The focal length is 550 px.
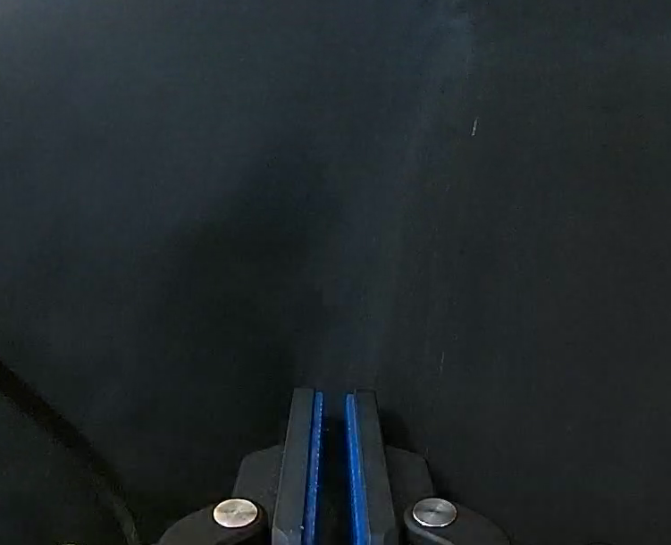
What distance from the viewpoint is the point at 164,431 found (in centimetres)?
13.1

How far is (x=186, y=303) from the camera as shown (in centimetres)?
14.3

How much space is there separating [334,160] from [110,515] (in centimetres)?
11.4

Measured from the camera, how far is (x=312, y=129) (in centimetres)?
16.3

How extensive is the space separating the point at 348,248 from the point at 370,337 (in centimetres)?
2.5

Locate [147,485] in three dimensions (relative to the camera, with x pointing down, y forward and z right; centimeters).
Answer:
(5.3, 12.6, -4.6)

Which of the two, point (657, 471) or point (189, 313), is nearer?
point (657, 471)

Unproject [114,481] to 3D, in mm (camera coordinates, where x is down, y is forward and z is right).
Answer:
(52, 125, -55)

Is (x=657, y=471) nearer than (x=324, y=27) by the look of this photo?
Yes

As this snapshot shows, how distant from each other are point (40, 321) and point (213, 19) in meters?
0.117

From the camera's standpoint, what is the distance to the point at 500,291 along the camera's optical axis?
5.08 inches

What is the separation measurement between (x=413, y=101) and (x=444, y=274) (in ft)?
0.196

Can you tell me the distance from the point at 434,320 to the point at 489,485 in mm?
43

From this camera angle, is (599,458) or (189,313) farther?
(189,313)

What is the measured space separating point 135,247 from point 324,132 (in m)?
0.065

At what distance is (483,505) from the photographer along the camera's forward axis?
0.112 meters

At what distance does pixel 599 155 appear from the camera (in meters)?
0.125

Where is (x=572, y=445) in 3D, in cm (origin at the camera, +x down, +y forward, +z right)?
(3.6, 10.6, 5.0)

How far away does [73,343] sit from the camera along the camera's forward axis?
0.451 ft

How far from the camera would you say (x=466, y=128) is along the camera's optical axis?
0.497 feet

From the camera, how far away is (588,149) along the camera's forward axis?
12.7 centimetres
